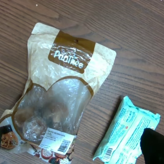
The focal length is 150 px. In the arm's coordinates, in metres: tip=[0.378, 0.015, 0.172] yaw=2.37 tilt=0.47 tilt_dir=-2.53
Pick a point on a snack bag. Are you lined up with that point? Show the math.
Snack bag: pixel (60, 86)
Spot straight below the gripper: (60, 103)
Error right in the picture: about 0.000 m
Error up in the picture: about 0.027 m
Picture right, in the arm's axes = (cos(yaw), sin(yaw)) = (cos(2.37), sin(2.37)) = (-0.717, 0.697)
Picture up, in the arm's axes = (-sin(yaw), cos(yaw)) = (-0.697, -0.717)
Move = error right * picture right + error up * picture up = 0.000 * (-0.717, 0.697) + 0.027 * (-0.697, -0.717) = (-0.019, -0.019) m
New position = tip + move = (0.378, 0.015) + (-0.019, -0.019) = (0.359, -0.004) m
Length of the move = sqrt((-0.019)^2 + (-0.019)^2) = 0.027 m
Lined up (within 0.02 m)? 0.027 >= 0.02, so no
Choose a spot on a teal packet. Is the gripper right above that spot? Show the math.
Teal packet: pixel (128, 132)
Spot straight below the gripper: (60, 103)
Error right in the picture: about 0.119 m
Error up in the picture: about -0.053 m
Picture right, in the arm's axes = (cos(yaw), sin(yaw)) = (cos(2.37), sin(2.37)) = (-0.717, 0.697)
Picture up, in the arm's axes = (-sin(yaw), cos(yaw)) = (-0.697, -0.717)
Move = error right * picture right + error up * picture up = 0.119 * (-0.717, 0.697) + (-0.053) * (-0.697, -0.717) = (-0.048, 0.121) m
New position = tip + move = (0.378, 0.015) + (-0.048, 0.121) = (0.330, 0.136) m
Length of the move = sqrt((-0.048)^2 + 0.121^2) = 0.130 m
Lined up (within 0.02 m)? 0.130 >= 0.02, so no
